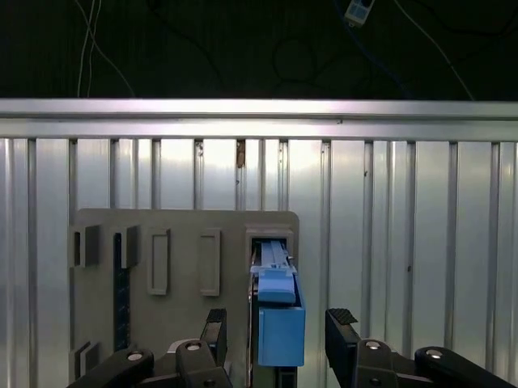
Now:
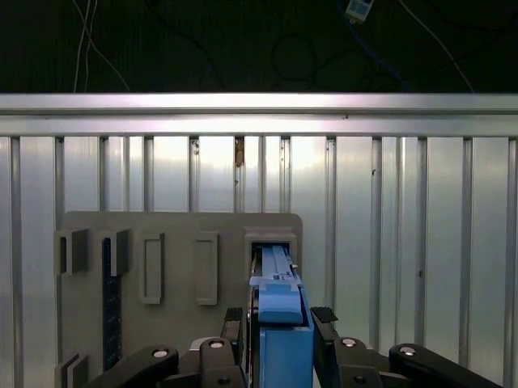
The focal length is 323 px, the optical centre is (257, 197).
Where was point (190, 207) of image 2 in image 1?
[195, 205]
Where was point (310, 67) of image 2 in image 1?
[310, 69]
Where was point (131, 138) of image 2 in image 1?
[140, 140]
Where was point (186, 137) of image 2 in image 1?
[191, 140]
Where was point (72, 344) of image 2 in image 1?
[84, 332]
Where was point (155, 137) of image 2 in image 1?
[162, 140]
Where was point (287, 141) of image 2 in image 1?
[285, 143]
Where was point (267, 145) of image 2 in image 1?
[266, 148]
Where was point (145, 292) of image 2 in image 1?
[152, 283]
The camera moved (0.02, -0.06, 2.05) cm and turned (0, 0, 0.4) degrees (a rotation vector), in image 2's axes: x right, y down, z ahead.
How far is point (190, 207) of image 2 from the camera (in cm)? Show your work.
In image 1: (195, 205)
Lens distortion: small
Without the rotation = (195, 205) rotated by (0, 0, -0.4) degrees = (195, 205)
Disparity in x = 195 - 190 = 5 px, too small to triangulate
Estimated depth ≈ 28.2 cm
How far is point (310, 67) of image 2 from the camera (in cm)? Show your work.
In image 1: (310, 69)
Lens distortion: small
Without the rotation = (310, 69) rotated by (0, 0, -0.4) degrees = (309, 69)
Disparity in y = 69 - 67 = 2 px, too small to triangulate
Estimated depth ≈ 108.0 cm
